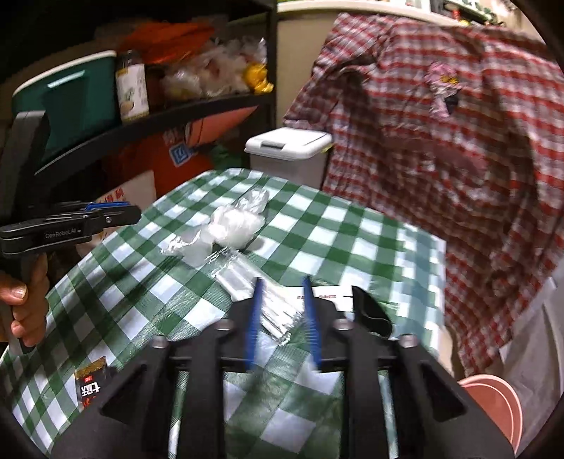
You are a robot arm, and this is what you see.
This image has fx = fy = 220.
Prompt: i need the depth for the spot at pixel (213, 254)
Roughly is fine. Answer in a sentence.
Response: The spot at pixel (213, 254) has a depth from the camera of 24 centimetres.

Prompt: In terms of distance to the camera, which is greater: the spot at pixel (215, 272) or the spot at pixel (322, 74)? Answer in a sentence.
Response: Of the spot at pixel (215, 272) and the spot at pixel (322, 74), the more distant from the viewpoint is the spot at pixel (322, 74).

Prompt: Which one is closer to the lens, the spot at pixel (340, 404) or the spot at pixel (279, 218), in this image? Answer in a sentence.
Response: Of the spot at pixel (279, 218) and the spot at pixel (340, 404), the one nearer the lens is the spot at pixel (340, 404).

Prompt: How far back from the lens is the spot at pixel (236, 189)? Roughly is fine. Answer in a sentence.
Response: From the look of it, the spot at pixel (236, 189) is 39 centimetres from the camera.

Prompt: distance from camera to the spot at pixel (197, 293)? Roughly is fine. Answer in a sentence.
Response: The depth of the spot at pixel (197, 293) is 21 centimetres.

